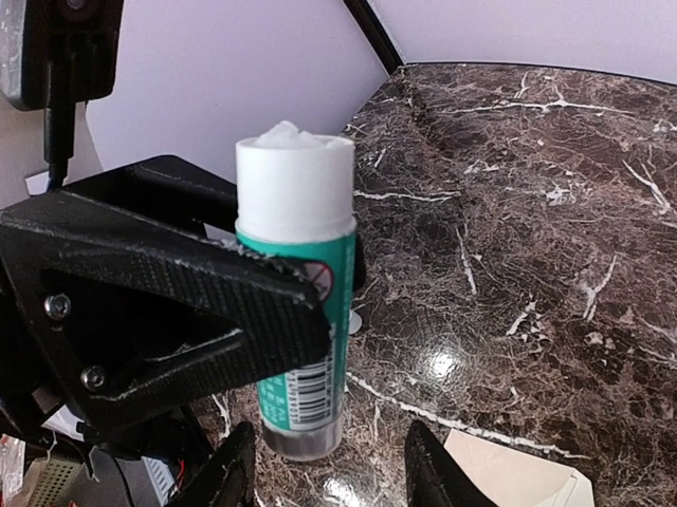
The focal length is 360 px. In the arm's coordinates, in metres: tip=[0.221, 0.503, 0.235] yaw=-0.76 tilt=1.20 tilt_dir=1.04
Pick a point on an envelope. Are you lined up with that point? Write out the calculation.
Envelope: pixel (515, 480)
Spot straight below the gripper: (329, 438)
Gap right in the picture ≈ 0.036 m
Gap up in the picture ≈ -0.016 m
Picture right, in the arm's axes = (cos(yaw), sin(yaw)) = (cos(-0.76), sin(-0.76)) = (0.725, -0.689)
Picture up, in the arm's axes = (-sin(yaw), cos(yaw)) = (0.689, 0.725)
Move = gap right × picture right + gap up × picture up = 0.036 × (0.725, -0.689) + (-0.016) × (0.689, 0.725) = (0.015, -0.036) m
Target = tip + move = (0.221, 0.503) + (0.015, -0.036) = (0.236, 0.467) m
Distance to move = √(0.015² + (-0.036)²) = 0.039 m
Lined up (within 0.02 m)? 0.039 ≥ 0.02, so no
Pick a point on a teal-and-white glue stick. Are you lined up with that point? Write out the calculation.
Teal-and-white glue stick: pixel (294, 174)
Spot straight below the gripper: (329, 438)
Gap right in the picture ≈ 0.030 m, ignoring height (the point only appears left of the landing spot because of the viewpoint)
Gap up in the picture ≈ 0.030 m
Picture right, in the arm's axes = (cos(yaw), sin(yaw)) = (cos(-0.76), sin(-0.76)) = (0.725, -0.689)
Picture up, in the arm's axes = (-sin(yaw), cos(yaw)) = (0.689, 0.725)
Move = gap right × picture right + gap up × picture up = 0.030 × (0.725, -0.689) + 0.030 × (0.689, 0.725) = (0.042, 0.001) m
Target = tip + move = (0.221, 0.503) + (0.042, 0.001) = (0.263, 0.504) m
Distance to move = √(0.042² + 0.001²) = 0.042 m
Lined up (within 0.02 m)? 0.042 ≥ 0.02, so no
